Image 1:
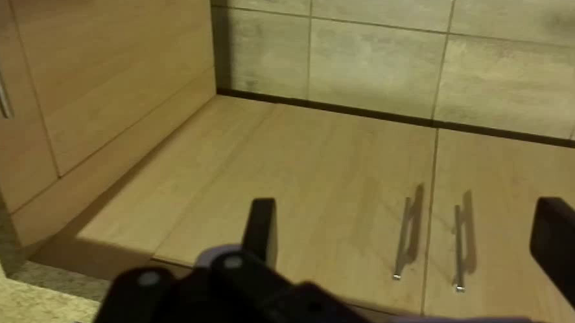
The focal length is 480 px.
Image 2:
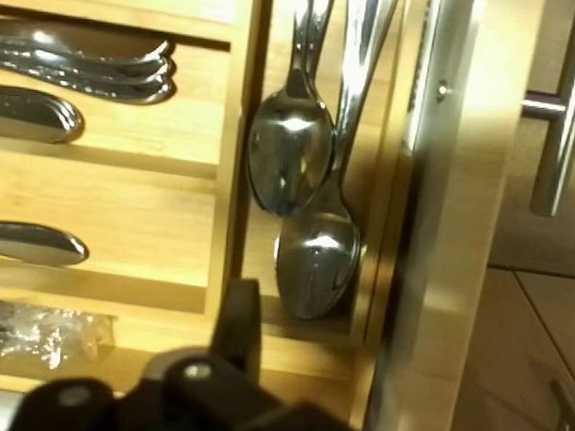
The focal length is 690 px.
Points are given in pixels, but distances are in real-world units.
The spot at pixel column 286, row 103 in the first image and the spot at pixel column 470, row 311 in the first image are 32.6 inches apart.
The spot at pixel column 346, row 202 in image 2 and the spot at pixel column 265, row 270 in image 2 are 2.0 inches apart.
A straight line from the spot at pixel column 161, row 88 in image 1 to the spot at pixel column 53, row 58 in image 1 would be 12.4 inches long.
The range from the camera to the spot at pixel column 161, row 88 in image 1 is 40.7 inches.
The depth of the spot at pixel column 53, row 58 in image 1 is 28.7 inches.
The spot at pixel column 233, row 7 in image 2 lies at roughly 11.0 inches from the camera.
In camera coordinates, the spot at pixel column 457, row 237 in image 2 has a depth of 8.7 inches.
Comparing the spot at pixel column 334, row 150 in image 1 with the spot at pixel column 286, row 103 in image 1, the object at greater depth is the spot at pixel column 286, row 103 in image 1.
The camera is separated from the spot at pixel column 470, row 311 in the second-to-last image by 25.7 inches.
